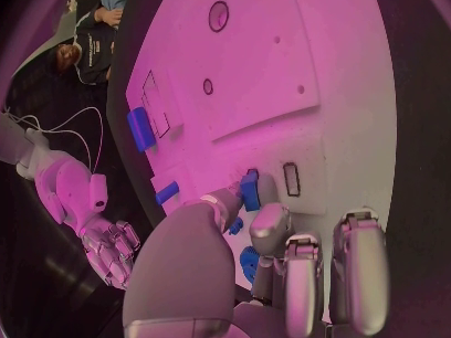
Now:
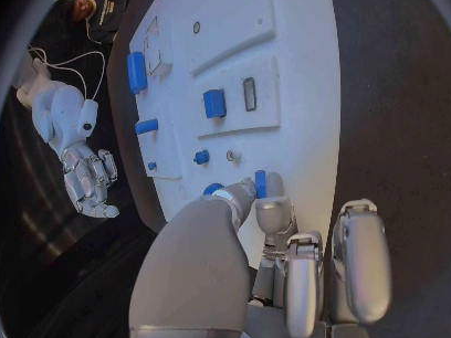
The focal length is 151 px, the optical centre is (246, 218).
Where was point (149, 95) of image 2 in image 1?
[161, 152]
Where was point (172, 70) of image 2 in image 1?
[184, 130]
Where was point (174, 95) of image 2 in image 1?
[192, 160]
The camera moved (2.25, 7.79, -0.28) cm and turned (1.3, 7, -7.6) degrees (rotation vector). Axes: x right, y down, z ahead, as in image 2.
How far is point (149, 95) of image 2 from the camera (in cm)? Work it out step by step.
Same point in image 1: (161, 152)
Lens distortion: too large to triangulate
Depth by eye ≈ 20.9 cm
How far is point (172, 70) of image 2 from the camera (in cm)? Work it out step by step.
Same point in image 1: (184, 130)
Lens distortion: too large to triangulate
Depth by eye ≈ 16.0 cm
